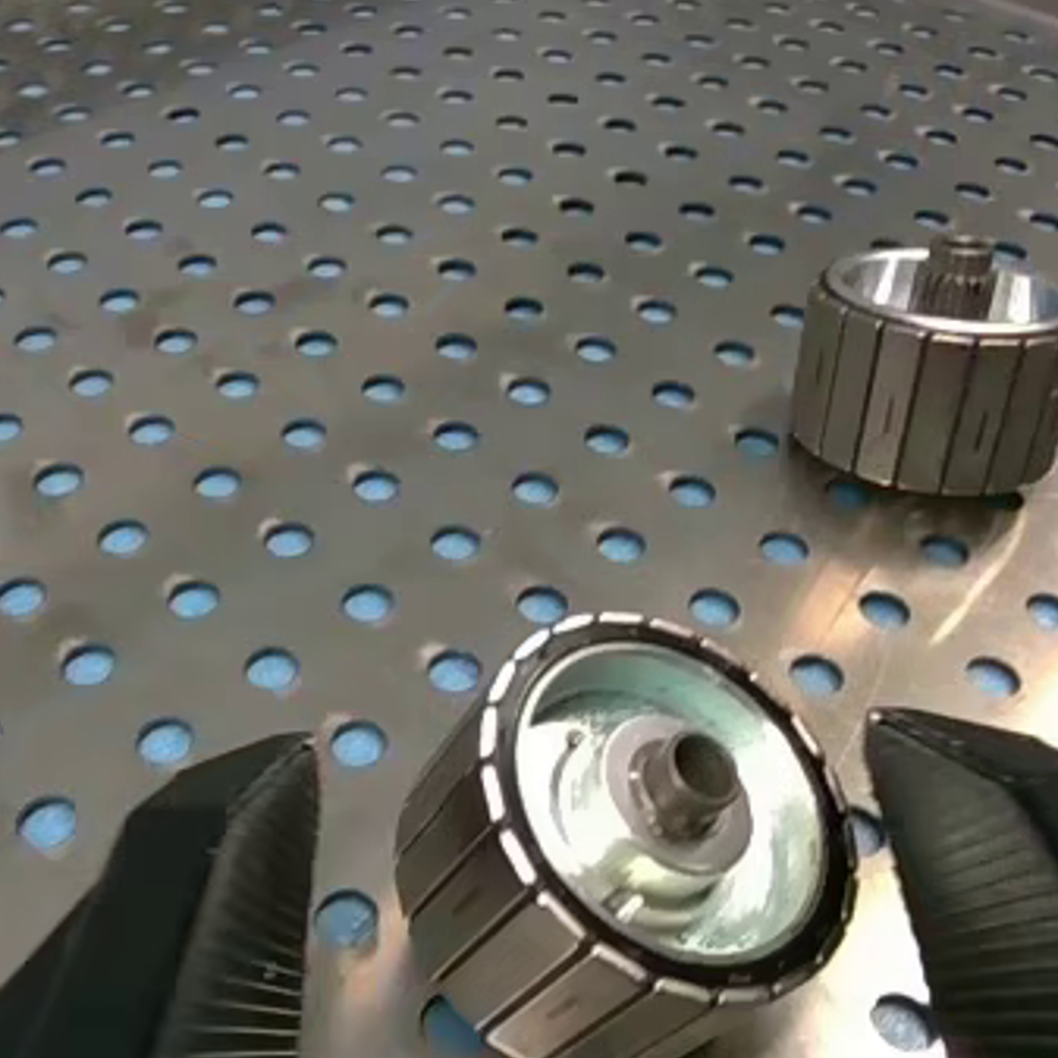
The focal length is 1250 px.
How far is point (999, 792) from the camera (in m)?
0.087
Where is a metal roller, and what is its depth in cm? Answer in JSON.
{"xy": [626, 858], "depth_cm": 11.2}
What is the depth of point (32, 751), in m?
0.153
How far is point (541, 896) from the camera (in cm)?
10.7
